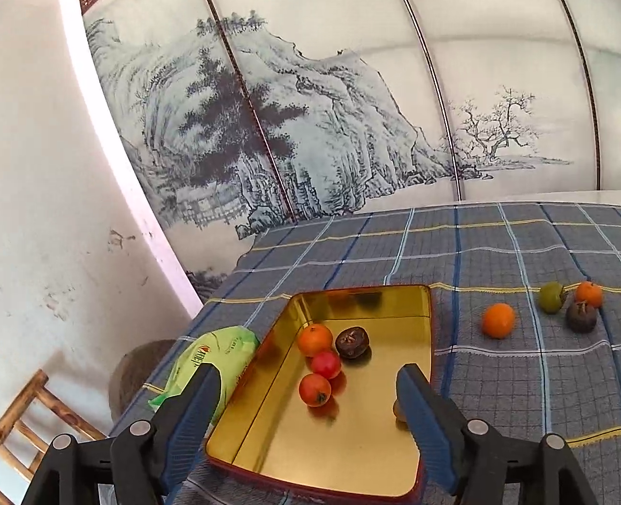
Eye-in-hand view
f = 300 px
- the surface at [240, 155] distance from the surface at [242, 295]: 47.1cm
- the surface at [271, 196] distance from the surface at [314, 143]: 20.3cm
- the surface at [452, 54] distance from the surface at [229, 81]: 60.6cm
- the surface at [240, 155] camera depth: 82.0cm
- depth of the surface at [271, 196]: 86.8cm
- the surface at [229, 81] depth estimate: 71.5cm
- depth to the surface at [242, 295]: 53.8cm
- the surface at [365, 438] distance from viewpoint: 22.0cm
